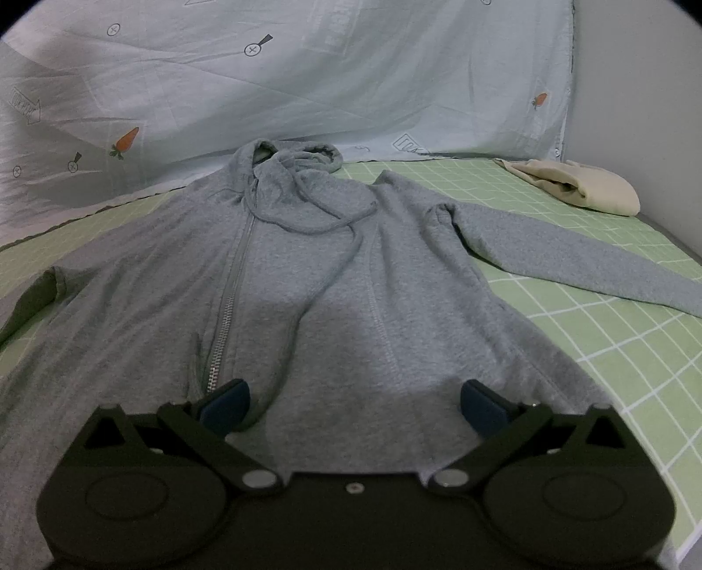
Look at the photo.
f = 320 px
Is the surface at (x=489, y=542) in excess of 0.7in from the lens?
Yes.
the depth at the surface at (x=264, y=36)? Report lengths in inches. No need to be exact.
Roughly 15in.
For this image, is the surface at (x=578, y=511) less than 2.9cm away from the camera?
No.
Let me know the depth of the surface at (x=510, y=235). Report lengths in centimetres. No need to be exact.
29cm from the camera.
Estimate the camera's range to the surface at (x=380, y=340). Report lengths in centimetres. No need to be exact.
Somewhere near 18cm.
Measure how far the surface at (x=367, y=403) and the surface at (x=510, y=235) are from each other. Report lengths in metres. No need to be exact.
Just about 0.23m.
